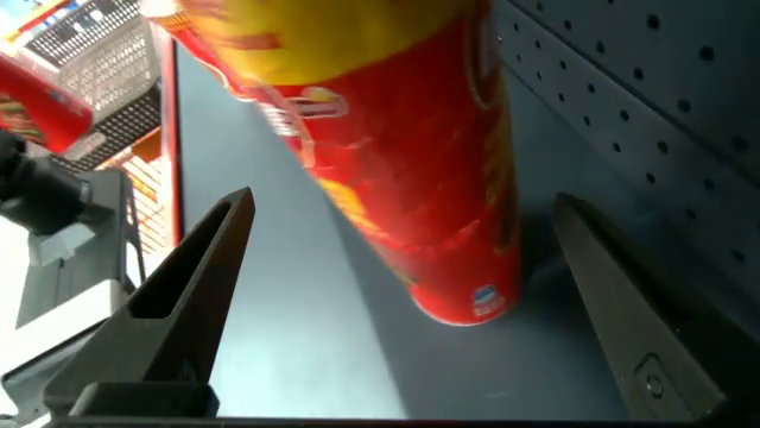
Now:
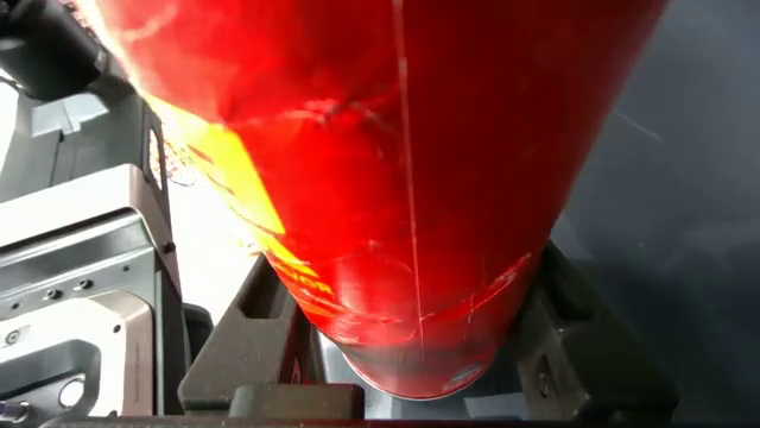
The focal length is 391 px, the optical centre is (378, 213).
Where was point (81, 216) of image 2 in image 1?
[77, 329]
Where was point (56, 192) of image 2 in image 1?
[59, 311]
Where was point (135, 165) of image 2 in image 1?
[114, 279]
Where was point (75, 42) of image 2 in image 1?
[62, 186]
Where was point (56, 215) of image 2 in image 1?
[59, 331]
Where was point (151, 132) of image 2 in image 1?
[127, 243]
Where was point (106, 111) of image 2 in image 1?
[92, 235]
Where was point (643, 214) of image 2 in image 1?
hidden
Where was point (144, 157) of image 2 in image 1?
[121, 268]
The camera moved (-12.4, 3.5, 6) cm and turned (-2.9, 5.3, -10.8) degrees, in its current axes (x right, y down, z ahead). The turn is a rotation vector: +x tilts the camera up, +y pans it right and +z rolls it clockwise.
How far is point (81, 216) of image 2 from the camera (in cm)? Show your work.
Same point in image 1: (77, 329)
Lens distortion: small
Without the rotation = (77, 329) rotated by (2.9, -5.3, 10.8) degrees = (2, 251)
Disparity in x = 2 - 81 = -79 px
Pixels from centre = 2 - 378 = -376 px
Depth = (focal length × move right - pixels from centre × move ahead) / disparity = (391 × (-12.4) - (-376) × 6) / (-79) = (-4848.4 - (-2256)) / (-79) = -2592.4 / (-79) = 32.8 cm
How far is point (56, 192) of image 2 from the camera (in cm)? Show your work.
Same point in image 1: (59, 311)
Lens distortion: small
Without the rotation = (59, 311) rotated by (2.9, -5.3, 10.8) degrees = (-16, 228)
Disparity in x = -16 - 56 = -72 px
Pixels from centre = -16 - 378 = -394 px
Depth = (focal length × move right - pixels from centre × move ahead) / disparity = (391 × (-12.4) - (-394) × 6) / (-72) = (-4848.4 - (-2364)) / (-72) = -2484.4 / (-72) = 34.5 cm
